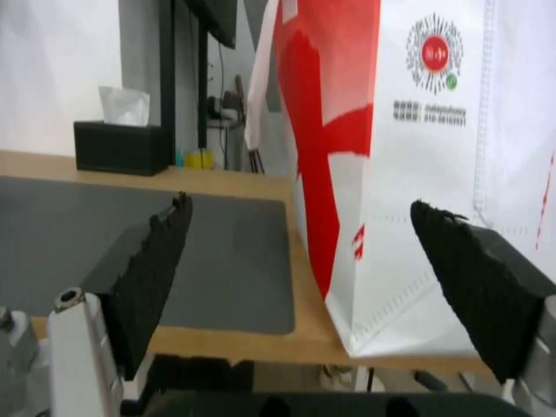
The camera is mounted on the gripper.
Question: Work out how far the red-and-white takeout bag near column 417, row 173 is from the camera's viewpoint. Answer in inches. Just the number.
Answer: 8.7

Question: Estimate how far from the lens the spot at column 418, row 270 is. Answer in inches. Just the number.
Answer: 9.1

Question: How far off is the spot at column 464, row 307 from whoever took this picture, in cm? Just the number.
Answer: 9.4

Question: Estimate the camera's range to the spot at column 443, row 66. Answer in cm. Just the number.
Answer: 21.3

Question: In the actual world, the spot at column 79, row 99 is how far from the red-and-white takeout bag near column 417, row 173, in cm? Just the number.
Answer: 98.8

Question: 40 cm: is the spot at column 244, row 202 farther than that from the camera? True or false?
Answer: true

